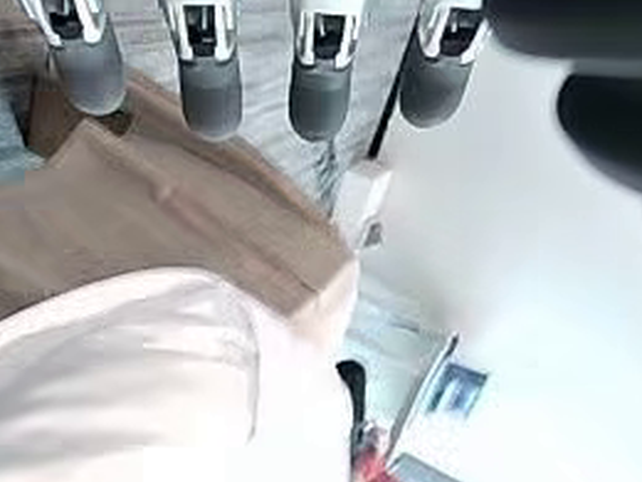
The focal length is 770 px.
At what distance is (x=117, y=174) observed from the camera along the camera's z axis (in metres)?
0.750

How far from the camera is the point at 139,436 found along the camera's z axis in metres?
0.462

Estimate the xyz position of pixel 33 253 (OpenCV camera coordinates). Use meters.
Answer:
(-0.223, 0.011, 0.599)

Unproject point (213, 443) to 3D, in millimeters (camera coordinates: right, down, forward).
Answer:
(-74, 140, 523)

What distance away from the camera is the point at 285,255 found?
0.771 m

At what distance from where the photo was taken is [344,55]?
15.8 centimetres

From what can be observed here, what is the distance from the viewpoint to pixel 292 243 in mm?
794

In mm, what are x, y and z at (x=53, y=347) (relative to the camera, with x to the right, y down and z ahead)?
(-164, 66, 470)

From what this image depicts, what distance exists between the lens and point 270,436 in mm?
614

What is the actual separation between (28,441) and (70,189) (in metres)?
0.337

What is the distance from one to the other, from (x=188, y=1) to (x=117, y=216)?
0.576 meters

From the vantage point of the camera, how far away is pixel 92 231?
2.176ft

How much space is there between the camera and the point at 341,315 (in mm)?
808

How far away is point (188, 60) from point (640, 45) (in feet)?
0.376

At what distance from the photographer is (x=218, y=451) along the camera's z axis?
0.531 metres
